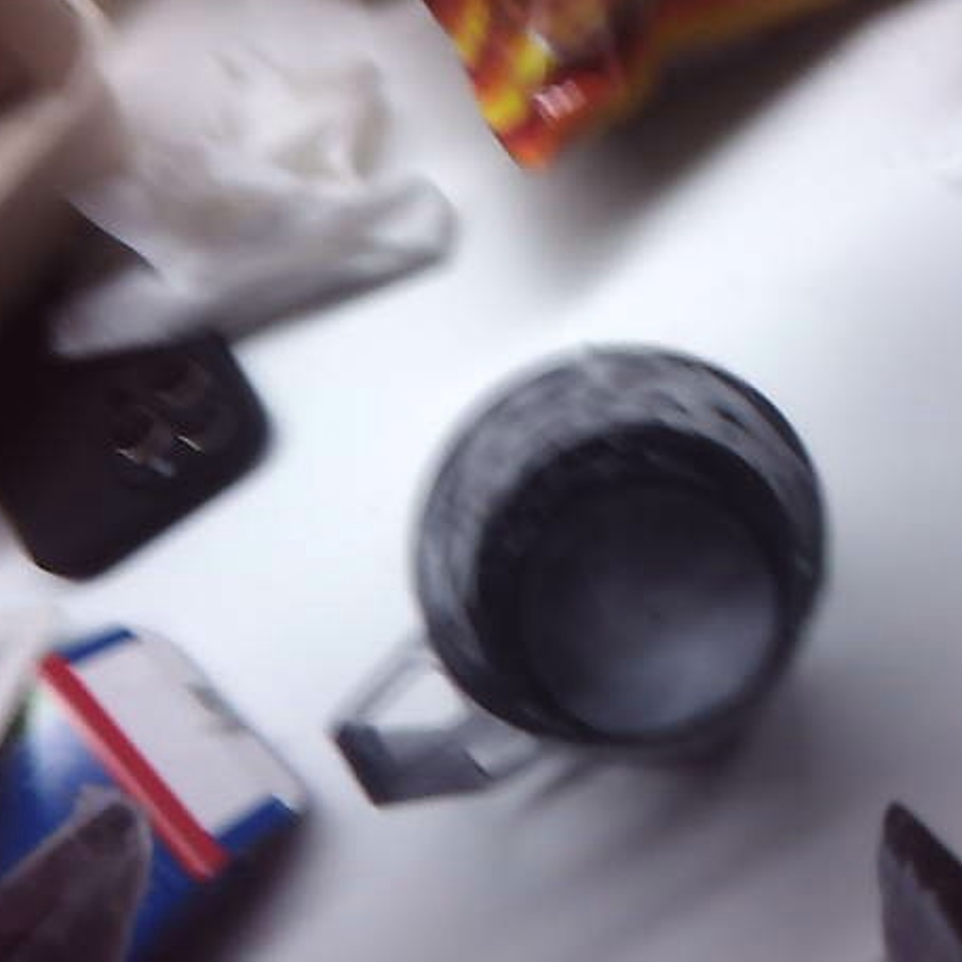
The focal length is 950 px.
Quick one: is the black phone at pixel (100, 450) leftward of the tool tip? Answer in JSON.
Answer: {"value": true}
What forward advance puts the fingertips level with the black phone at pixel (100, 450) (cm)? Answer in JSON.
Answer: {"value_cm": 19.3}
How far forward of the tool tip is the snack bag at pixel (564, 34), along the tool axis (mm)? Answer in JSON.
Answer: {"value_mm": 225}
